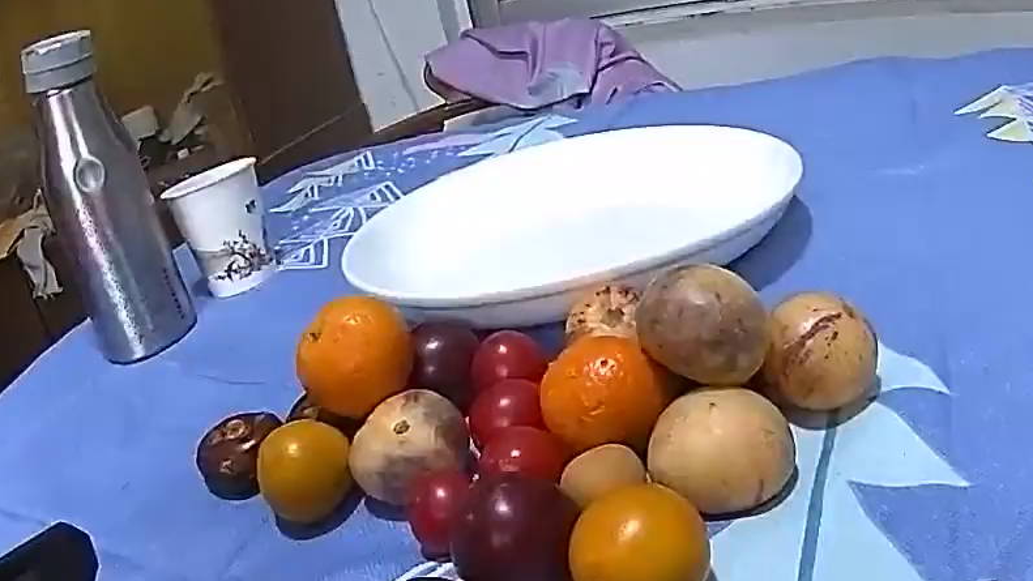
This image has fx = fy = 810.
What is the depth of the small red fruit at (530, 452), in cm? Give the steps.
True size ≈ 2.7 cm
Edges: (486, 446), (568, 458)
Size in the image = √((568 - 486)² + (458 - 446)²) = 83 px
Depth = focal length · true size / size in the image = 810 · 2.7 / 83 = 26.3 cm
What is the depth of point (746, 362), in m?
0.253
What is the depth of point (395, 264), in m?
0.450
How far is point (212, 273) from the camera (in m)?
0.508
